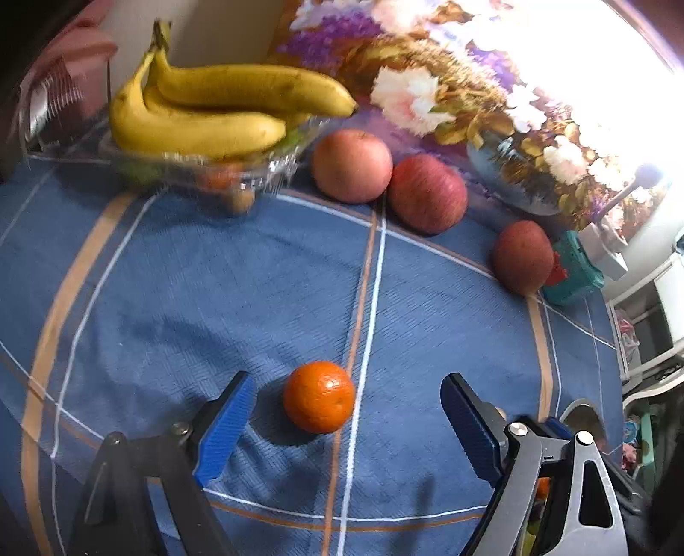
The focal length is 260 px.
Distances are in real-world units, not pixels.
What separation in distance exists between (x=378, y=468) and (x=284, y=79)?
0.264 m

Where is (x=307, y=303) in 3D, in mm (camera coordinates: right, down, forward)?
(-25, 2, 170)

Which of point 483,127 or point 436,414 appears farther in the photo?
point 483,127

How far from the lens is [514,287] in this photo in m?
0.237

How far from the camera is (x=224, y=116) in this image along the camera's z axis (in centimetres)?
13.6

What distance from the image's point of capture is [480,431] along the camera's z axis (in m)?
0.073

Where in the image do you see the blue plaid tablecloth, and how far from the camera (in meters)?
(214, 291), 0.153 meters

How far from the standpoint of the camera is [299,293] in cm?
17.1

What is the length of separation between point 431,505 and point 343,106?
286mm

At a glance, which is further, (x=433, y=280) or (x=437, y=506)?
(x=433, y=280)

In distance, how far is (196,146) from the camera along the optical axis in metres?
0.131

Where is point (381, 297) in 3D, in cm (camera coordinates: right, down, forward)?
(2.5, -0.2, 18.9)

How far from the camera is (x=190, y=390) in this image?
0.123 m

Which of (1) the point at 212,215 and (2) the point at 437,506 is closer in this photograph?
(2) the point at 437,506

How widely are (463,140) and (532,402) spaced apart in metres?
0.271

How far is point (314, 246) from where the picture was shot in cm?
19.1

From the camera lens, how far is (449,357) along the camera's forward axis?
0.609 feet

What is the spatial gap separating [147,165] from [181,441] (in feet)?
0.651
